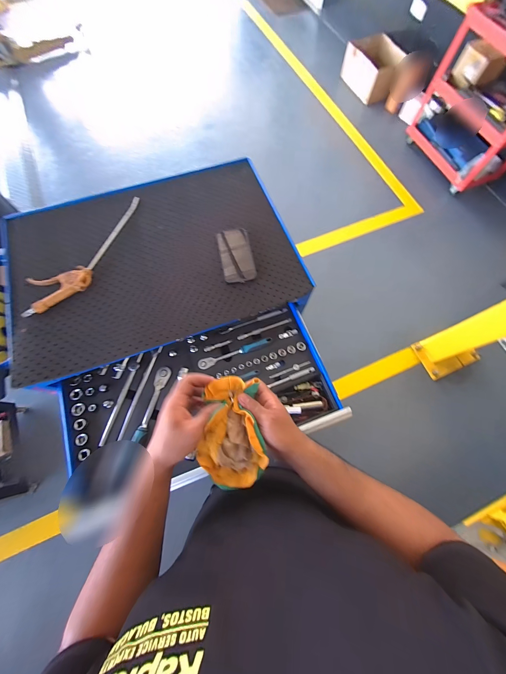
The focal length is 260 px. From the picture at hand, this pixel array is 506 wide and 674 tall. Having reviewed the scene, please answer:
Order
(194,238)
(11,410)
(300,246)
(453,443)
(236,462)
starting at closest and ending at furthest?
(236,462) < (194,238) < (11,410) < (453,443) < (300,246)

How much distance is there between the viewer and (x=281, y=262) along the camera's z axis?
0.65m

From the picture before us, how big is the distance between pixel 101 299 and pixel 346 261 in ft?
6.70

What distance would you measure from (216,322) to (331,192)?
2221 millimetres

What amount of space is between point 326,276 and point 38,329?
7.068 ft

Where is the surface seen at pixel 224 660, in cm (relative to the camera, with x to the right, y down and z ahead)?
(-2.0, 23.3, 18.7)

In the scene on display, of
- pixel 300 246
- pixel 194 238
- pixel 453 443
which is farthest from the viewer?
pixel 300 246

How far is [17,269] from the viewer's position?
0.63 m

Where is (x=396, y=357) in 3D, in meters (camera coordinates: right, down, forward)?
(0.904, 0.132, 1.637)

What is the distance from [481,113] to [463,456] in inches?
88.58

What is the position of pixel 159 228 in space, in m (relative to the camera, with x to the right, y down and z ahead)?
(-0.244, -0.282, 0.675)

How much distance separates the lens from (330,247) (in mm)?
2164

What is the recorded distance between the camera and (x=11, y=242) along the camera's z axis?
670 millimetres

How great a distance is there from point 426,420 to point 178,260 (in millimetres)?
1780

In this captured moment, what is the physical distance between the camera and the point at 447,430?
1.62 metres

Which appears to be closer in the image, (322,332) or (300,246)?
(300,246)

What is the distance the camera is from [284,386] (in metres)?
0.62

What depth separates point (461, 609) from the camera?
195 mm

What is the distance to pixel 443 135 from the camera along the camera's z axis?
2.04 metres

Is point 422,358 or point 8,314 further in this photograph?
point 422,358

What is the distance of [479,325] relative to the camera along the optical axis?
128.1cm

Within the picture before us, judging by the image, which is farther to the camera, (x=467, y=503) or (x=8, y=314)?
(x=467, y=503)

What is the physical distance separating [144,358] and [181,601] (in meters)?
0.49
